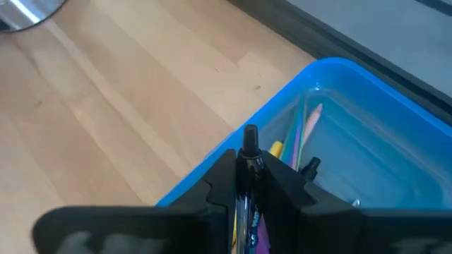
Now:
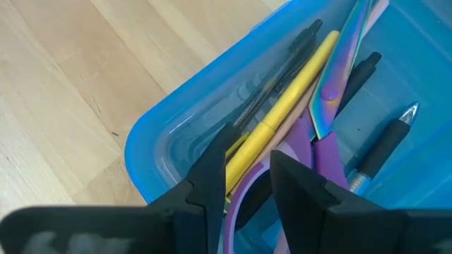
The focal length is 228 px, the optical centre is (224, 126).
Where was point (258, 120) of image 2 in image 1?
hidden
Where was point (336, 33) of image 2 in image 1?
[280, 143]
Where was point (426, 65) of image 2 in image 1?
[358, 166]
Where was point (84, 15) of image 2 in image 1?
[77, 140]
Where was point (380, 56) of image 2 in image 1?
[319, 160]
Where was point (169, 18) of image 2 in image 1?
[146, 139]
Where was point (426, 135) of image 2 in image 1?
hidden
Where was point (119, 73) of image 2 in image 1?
[103, 189]
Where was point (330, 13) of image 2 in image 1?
[274, 127]
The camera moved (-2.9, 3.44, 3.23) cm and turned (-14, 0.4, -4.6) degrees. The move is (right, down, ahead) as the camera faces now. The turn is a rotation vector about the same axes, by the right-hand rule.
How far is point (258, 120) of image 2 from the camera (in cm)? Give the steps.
Match in image 1: hidden, so can't triangulate
Depth by eye: about 14.6 cm
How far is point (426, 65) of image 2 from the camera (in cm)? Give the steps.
Match in image 1: (358, 166)
Lens distortion: small
Corrected for the turn = (358, 166) rotated by (14, -0.4, 4.6) degrees = (352, 120)
Disparity in x = 352 - 426 = -74 px
Pixels from centre = 352 - 224 = 128 px
Depth = (focal length * move right - pixels from centre * move ahead) / disparity = (228 * (-2.9) - 128 * 3.23) / (-74) = (-661.2 - 413.44) / (-74) = -1074.64 / (-74) = 14.5 cm
